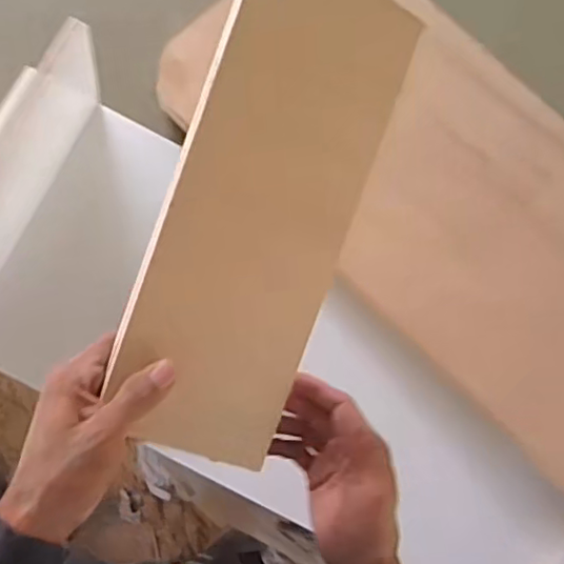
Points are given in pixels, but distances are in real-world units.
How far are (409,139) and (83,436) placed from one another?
53.3 centimetres

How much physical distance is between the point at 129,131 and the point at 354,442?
432mm

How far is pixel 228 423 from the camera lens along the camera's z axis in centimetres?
43.2

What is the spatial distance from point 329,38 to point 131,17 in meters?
0.46

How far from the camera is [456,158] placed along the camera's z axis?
76.0 centimetres

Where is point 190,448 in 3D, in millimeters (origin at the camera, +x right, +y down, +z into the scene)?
(-61, 112, 418)

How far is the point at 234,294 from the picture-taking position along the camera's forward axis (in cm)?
43.2

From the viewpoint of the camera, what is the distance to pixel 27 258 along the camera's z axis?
0.64 m

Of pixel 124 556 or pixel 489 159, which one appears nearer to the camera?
pixel 489 159

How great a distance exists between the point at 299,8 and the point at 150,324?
20.6 centimetres

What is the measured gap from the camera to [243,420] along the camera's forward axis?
0.44m

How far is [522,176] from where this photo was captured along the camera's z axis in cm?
75.9

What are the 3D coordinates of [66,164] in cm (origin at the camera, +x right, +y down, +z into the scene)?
(-22.6, -12.0, 68.3)

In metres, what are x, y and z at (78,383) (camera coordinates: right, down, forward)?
(-0.126, 0.063, 0.386)

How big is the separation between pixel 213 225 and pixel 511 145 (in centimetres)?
45.4

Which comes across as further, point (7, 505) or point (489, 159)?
point (489, 159)

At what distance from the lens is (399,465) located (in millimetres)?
680

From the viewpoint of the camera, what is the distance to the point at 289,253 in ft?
1.45

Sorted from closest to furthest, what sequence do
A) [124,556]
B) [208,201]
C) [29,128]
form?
[208,201], [29,128], [124,556]

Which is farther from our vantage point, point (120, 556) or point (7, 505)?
point (120, 556)

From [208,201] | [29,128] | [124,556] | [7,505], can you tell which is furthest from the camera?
[124,556]

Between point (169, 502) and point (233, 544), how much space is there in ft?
0.56

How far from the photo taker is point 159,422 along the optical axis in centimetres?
41.0
